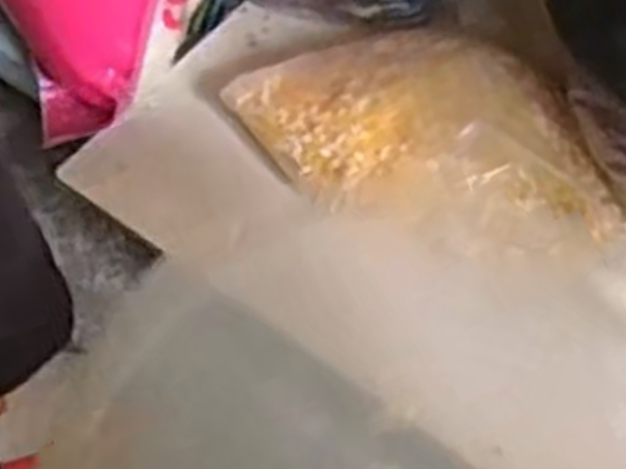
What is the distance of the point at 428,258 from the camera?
646 millimetres

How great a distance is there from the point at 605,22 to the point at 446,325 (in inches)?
7.42

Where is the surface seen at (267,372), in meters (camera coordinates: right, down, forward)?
(-0.025, 0.079, 0.707)

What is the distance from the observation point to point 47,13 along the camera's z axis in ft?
2.269

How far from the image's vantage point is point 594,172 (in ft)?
2.144

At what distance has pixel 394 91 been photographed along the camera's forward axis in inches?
26.16

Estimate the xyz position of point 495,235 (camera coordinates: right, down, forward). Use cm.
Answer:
(9.8, 0.1, 64.1)

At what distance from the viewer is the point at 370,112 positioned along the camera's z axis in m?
0.661

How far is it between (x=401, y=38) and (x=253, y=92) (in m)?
0.090

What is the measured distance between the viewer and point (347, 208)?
649mm

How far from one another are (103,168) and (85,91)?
54 millimetres

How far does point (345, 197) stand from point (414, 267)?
53 millimetres

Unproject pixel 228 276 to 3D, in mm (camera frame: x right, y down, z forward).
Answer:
(-44, 22, 644)

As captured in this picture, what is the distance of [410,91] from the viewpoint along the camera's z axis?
662mm

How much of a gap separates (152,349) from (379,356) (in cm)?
13.9

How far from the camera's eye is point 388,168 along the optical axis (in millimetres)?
650

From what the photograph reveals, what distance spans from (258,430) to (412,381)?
4.27 inches

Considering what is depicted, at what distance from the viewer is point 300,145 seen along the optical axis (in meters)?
0.664
